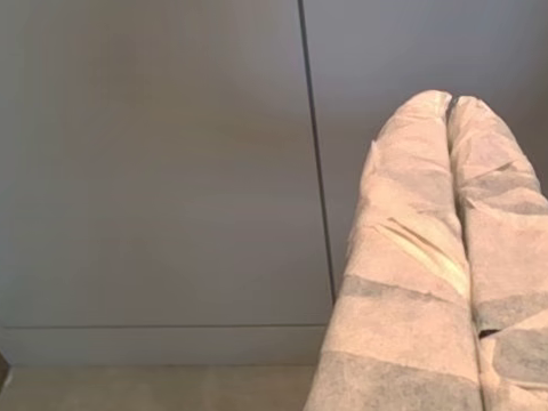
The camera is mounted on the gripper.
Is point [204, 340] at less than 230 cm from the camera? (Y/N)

Y.

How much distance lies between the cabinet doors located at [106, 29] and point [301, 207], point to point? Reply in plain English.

Best guess: 29.3 cm.

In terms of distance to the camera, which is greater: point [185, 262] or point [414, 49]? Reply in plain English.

It's point [185, 262].

